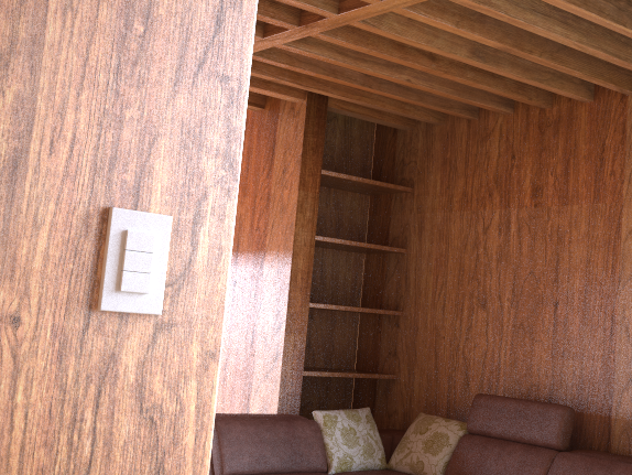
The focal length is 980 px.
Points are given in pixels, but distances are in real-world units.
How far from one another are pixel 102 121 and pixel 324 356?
495 centimetres

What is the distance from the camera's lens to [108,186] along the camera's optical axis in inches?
47.9

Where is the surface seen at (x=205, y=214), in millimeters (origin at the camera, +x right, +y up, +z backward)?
(-144, 31, -1295)

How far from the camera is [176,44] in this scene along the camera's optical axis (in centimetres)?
127

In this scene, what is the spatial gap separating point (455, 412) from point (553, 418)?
932mm

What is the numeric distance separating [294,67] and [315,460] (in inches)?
77.5

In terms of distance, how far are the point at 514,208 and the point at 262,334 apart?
1582 mm

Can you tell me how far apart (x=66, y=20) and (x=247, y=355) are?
181 inches

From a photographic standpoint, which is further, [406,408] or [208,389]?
[406,408]

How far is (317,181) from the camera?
5553 mm

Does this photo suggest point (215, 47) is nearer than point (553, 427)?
Yes

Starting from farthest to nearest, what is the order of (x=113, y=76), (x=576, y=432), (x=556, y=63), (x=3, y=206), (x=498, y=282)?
(x=498, y=282), (x=576, y=432), (x=556, y=63), (x=113, y=76), (x=3, y=206)

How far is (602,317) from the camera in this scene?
15.4 feet

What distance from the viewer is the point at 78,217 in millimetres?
1196

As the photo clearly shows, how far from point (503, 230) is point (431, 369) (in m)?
0.94

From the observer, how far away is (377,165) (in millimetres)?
6287

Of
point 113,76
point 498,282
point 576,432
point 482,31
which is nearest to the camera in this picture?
point 113,76

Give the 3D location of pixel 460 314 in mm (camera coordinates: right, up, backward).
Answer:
(820, -437, -5504)

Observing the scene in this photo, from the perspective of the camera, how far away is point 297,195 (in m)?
5.47

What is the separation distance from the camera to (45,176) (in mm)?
1172

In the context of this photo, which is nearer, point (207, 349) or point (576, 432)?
point (207, 349)

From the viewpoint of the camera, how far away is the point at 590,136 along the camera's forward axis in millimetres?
4889

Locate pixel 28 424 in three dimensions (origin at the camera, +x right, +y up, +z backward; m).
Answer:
(-0.33, -0.21, -1.16)
